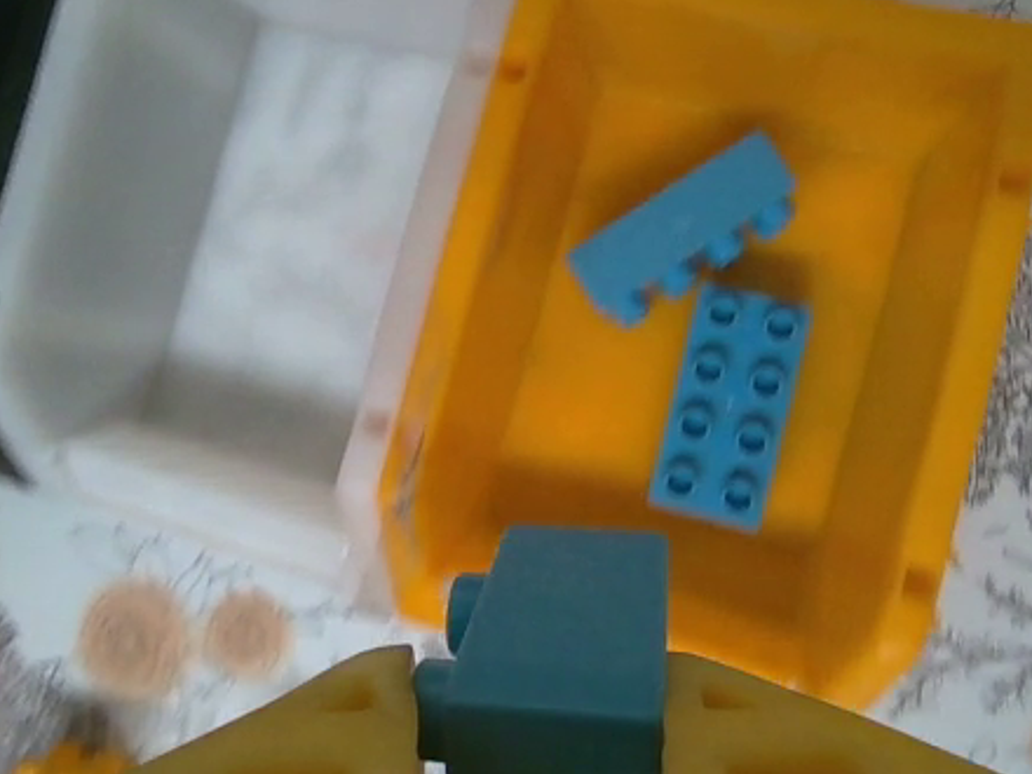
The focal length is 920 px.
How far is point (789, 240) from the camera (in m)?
0.275
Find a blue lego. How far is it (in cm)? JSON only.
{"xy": [554, 655], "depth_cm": 8.2}
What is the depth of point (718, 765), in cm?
6.8
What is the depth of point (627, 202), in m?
0.283
